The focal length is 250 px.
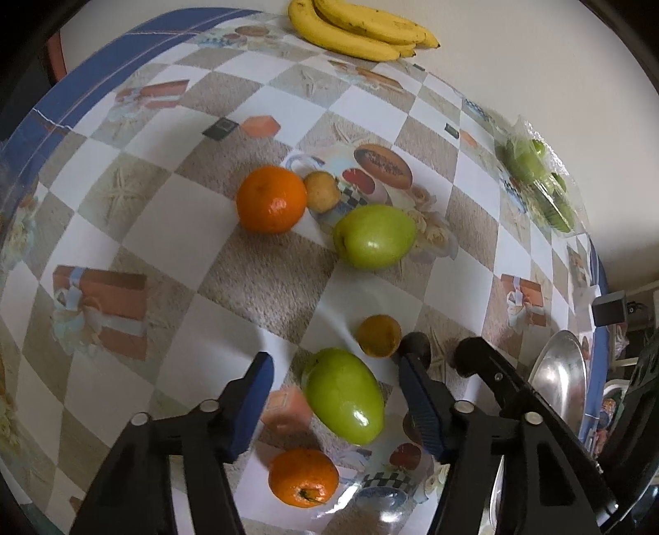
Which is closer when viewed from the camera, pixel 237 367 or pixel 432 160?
pixel 237 367

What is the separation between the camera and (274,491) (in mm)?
98

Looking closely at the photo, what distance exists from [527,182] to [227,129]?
0.357 meters

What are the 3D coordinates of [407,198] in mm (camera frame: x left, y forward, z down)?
(-58, 185, -72)

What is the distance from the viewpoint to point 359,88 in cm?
20.3

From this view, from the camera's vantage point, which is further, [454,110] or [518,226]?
[454,110]

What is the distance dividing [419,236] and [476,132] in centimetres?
22.9

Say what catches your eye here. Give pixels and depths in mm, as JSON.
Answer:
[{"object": "oblong green mango", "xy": [346, 395], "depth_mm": 110}]

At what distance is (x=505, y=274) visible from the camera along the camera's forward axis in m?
0.205

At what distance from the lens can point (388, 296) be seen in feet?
0.537

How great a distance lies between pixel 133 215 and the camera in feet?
0.405

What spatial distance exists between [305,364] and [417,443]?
100 mm

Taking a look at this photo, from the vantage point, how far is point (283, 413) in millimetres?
129

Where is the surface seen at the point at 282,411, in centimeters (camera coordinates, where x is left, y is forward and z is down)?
(2.9, 12.9, 6.8)

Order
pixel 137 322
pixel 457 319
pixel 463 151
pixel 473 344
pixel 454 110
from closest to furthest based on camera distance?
pixel 137 322 < pixel 473 344 < pixel 457 319 < pixel 463 151 < pixel 454 110

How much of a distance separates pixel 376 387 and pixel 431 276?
96mm

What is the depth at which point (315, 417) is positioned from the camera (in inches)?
5.27

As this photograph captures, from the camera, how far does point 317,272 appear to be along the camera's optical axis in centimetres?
15.3
